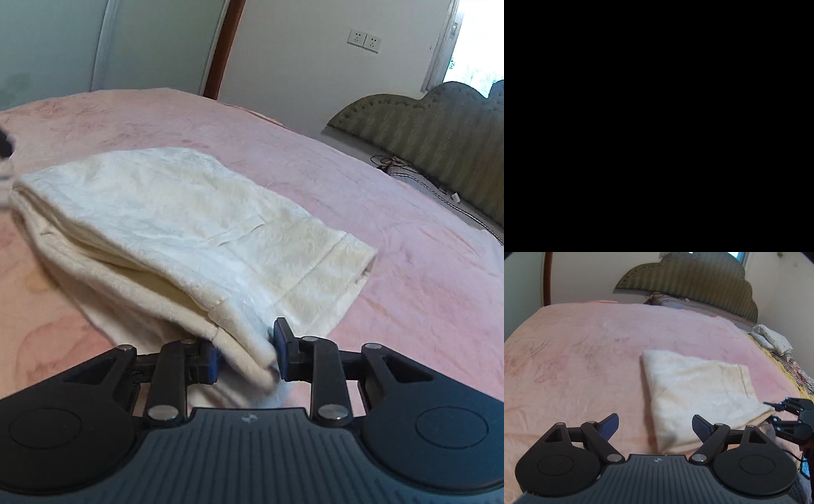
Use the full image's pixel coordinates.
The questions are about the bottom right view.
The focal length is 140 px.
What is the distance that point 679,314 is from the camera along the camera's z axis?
737 millimetres

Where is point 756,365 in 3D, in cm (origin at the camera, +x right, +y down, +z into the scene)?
(43.8, -7.5, 53.1)

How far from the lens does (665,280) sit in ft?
4.130

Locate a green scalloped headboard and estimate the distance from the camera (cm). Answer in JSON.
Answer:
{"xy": [697, 281], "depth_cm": 131.6}

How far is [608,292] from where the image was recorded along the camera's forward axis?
49.31 inches

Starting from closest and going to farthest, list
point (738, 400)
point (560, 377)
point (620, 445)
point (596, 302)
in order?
point (620, 445)
point (560, 377)
point (738, 400)
point (596, 302)

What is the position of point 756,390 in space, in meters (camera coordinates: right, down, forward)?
(0.317, 0.024, 0.390)

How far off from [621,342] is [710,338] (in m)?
0.378

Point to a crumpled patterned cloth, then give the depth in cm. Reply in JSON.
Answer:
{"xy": [774, 339], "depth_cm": 85.9}

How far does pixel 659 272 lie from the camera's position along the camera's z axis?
3.879ft

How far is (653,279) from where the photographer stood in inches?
48.45

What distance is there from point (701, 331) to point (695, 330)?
0.086 feet

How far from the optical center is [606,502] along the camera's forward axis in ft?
0.115

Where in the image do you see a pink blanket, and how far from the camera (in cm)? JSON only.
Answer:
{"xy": [581, 368], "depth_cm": 28.4}

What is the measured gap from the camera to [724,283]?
1.362m

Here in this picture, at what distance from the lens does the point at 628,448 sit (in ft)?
0.620

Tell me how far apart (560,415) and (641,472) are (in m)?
0.210

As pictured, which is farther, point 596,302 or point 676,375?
point 596,302

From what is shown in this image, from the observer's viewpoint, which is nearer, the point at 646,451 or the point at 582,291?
the point at 646,451

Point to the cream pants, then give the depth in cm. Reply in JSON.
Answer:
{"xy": [697, 395], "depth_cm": 27.9}

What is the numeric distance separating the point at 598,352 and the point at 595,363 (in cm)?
5.0
